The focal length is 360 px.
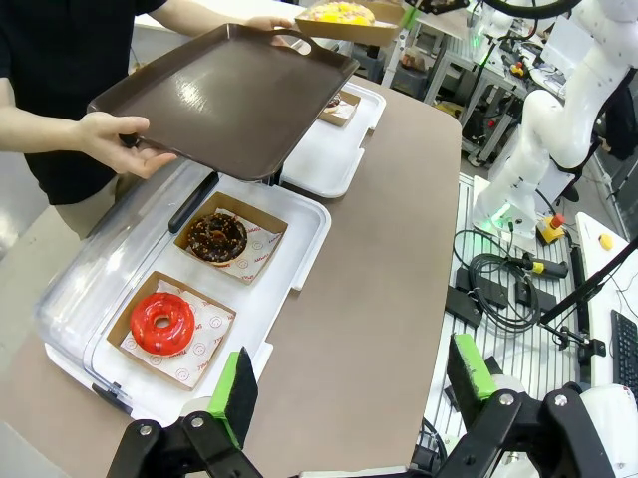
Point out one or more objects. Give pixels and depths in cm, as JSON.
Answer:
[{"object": "yellow donut", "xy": [339, 12], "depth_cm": 43.1}]

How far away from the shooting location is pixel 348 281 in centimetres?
60.0

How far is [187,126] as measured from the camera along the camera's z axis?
1.539ft

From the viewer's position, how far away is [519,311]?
82.0cm

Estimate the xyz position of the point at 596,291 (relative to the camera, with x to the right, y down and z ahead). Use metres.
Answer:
(0.565, 0.097, 0.575)

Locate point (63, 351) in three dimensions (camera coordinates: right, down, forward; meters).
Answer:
(-0.363, 0.154, 0.410)

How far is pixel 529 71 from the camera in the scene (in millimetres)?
1867

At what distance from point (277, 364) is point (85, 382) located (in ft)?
0.900

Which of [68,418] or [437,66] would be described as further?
[437,66]

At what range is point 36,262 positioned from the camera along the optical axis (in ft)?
4.421

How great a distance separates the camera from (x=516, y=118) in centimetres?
213.4

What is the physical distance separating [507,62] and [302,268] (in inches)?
93.08

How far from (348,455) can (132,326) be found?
0.344m

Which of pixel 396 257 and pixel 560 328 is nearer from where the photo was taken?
pixel 396 257

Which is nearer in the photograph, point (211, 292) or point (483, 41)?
point (211, 292)

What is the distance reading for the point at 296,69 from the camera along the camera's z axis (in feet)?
2.001

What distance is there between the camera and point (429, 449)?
22.11 inches

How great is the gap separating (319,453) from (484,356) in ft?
1.577
